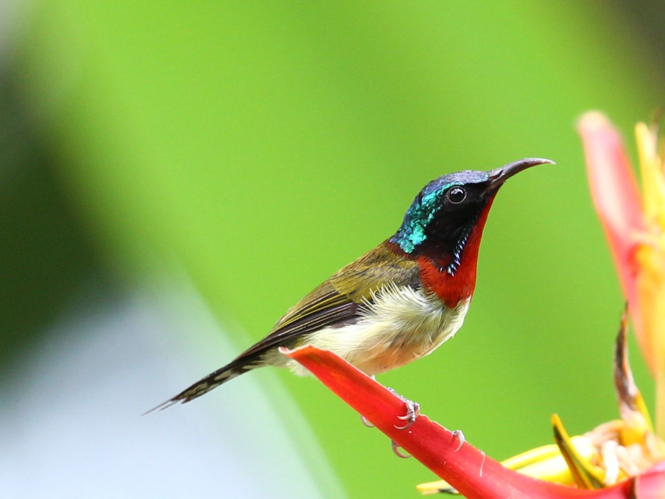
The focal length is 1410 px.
Prompt: What's the depth to the sunbird? Answer in millimetres.
Response: 344

Prompt: What's the depth to the surface at <376, 455>? Answer in millimetres.
Response: 423

Prompt: What's the depth to the surface at <286, 39>? Answer in millimetres.
Response: 423

Prompt: What's the depth to the surface at <119, 0>? Answer in millimetres.
Response: 407

Prompt: What's the depth to the surface at <323, 88>? Answer in millimetres.
Response: 421

